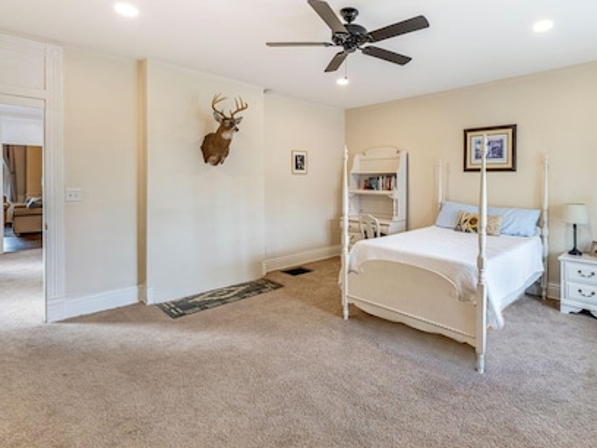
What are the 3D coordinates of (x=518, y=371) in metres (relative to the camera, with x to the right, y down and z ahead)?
(1.56, 1.03, 2.35)

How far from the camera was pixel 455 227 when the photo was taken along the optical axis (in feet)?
13.4

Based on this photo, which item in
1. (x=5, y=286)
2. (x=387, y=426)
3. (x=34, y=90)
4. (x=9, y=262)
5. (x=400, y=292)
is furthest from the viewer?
(x=9, y=262)

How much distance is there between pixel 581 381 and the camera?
215 cm

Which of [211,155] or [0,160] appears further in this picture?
[0,160]

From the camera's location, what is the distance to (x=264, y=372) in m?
2.65

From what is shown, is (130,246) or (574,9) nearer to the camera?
(574,9)

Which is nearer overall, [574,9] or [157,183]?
[574,9]

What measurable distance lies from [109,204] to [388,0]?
3325 millimetres

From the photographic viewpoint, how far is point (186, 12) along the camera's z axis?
8.78ft

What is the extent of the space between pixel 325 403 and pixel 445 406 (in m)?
0.72

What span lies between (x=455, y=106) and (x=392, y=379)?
11.7 feet

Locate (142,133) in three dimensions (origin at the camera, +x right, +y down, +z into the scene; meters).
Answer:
(-1.57, -0.98, 3.97)

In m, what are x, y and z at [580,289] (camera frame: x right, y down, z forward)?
(2.72, 0.63, 3.03)

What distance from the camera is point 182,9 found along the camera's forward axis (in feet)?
8.65

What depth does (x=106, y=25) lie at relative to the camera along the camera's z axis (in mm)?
3038

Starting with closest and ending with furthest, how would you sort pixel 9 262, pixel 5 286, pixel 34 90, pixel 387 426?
1. pixel 387 426
2. pixel 34 90
3. pixel 5 286
4. pixel 9 262

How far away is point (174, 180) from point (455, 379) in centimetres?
338

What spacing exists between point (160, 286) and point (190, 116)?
189 cm

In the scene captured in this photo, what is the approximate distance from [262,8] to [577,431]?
327cm

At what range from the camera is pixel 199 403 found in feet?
7.84

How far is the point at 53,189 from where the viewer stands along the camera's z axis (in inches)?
145

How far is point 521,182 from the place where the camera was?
12.4 feet
